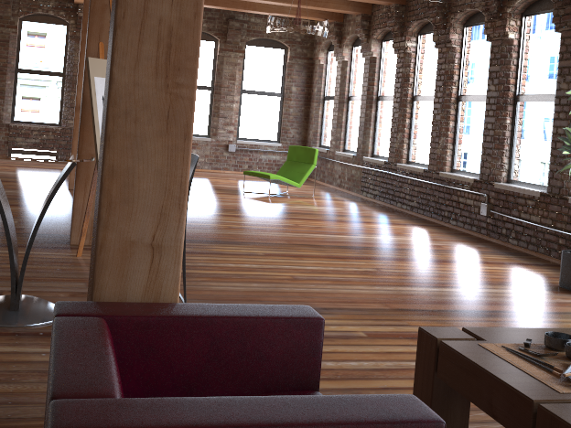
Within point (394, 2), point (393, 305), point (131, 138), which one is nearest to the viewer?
point (131, 138)

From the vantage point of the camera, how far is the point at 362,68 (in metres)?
14.5

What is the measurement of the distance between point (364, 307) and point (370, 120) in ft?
27.7

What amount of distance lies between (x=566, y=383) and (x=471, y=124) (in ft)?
27.6

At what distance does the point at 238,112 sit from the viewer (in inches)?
656

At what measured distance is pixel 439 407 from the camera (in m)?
2.80

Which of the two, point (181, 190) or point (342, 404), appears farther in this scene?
point (181, 190)

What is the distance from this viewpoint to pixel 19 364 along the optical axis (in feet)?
12.7

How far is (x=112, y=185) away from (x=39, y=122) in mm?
13812

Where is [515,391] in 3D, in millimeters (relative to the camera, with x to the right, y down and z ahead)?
(634, 487, 2288)

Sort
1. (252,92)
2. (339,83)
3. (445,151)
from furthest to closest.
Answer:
(252,92) > (339,83) > (445,151)

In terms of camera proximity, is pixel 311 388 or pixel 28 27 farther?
pixel 28 27

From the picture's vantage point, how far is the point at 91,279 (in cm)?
283

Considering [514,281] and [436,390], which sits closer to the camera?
[436,390]

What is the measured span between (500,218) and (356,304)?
423 centimetres

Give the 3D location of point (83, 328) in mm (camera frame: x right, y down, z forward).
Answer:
(-573, 323, 2367)

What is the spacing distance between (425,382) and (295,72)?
1440cm

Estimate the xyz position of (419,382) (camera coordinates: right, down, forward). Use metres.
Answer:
(0.46, 0.58, 2.88)

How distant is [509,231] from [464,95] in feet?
7.66

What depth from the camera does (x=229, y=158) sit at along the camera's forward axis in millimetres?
16671

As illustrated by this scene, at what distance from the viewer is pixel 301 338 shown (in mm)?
2711

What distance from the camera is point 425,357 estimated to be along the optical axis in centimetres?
284

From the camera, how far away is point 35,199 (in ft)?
32.3
